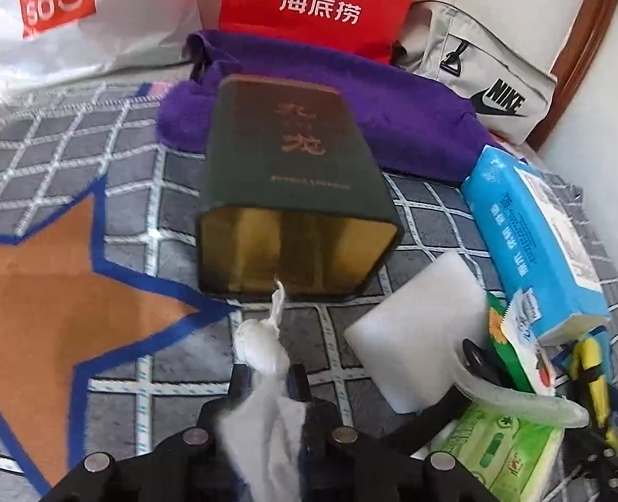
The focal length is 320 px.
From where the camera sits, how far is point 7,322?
0.100 m

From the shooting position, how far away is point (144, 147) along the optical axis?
0.195 m

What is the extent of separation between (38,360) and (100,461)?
3.26 inches

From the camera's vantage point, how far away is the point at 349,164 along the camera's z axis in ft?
0.440

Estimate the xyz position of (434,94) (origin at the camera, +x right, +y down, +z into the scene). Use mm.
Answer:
(180, -222, 388)

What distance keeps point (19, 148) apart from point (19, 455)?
23.1 cm

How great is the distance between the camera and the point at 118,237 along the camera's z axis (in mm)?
149

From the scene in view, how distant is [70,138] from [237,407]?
0.239 meters

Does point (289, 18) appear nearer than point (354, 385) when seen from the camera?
No

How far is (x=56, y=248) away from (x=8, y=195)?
0.078m

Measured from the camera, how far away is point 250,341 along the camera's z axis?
12.0 centimetres

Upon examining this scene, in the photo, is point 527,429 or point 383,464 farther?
point 527,429

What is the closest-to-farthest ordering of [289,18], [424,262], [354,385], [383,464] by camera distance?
[383,464] → [354,385] → [424,262] → [289,18]

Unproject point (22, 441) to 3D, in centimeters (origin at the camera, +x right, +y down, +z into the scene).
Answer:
(-11.7, 7.5, 7.4)

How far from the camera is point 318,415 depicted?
0.279 feet

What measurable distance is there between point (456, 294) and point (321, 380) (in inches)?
3.13

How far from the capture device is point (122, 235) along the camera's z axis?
150mm

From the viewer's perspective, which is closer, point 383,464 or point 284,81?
point 383,464

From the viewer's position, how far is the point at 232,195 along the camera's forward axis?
0.106 meters

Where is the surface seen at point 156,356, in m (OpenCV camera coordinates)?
(-0.064, 0.044, 0.119)

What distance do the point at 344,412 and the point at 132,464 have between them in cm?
9.4

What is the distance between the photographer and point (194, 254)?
0.506 feet

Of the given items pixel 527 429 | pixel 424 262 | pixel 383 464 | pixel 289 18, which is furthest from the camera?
pixel 289 18
